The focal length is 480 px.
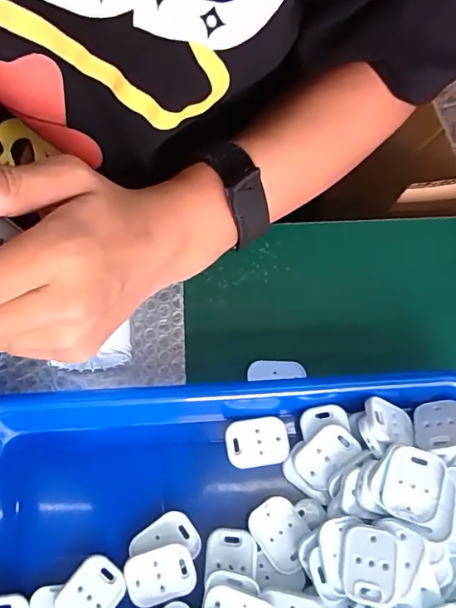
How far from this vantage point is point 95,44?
0.787 ft

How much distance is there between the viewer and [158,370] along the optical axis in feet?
1.062

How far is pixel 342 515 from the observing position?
282mm

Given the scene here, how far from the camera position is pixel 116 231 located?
226 mm

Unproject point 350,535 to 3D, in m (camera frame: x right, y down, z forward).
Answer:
(0.068, 0.131, 0.269)

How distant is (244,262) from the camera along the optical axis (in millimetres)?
368

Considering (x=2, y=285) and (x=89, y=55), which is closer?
(x=2, y=285)

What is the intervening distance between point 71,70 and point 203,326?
17.5cm

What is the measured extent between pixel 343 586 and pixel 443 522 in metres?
0.065

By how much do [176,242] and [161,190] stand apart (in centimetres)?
2.9

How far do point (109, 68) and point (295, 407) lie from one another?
0.225 meters

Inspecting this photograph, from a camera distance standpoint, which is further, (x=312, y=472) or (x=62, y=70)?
(x=312, y=472)

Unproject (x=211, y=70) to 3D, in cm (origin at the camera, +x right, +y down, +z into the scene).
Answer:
(-0.9, -11.3, 24.2)

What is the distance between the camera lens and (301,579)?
0.274 m

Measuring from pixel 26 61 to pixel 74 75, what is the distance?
0.024 m

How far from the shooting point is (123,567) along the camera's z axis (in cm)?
26.8

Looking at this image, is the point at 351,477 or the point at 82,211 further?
the point at 351,477

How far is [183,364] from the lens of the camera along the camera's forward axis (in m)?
0.325

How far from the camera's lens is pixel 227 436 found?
1.007 feet

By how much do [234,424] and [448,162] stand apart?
305 mm

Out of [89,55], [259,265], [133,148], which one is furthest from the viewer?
[259,265]

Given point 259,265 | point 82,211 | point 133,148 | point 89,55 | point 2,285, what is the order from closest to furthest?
1. point 2,285
2. point 82,211
3. point 89,55
4. point 133,148
5. point 259,265

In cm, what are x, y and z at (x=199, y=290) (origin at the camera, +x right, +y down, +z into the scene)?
(-2.2, -0.9, 35.6)
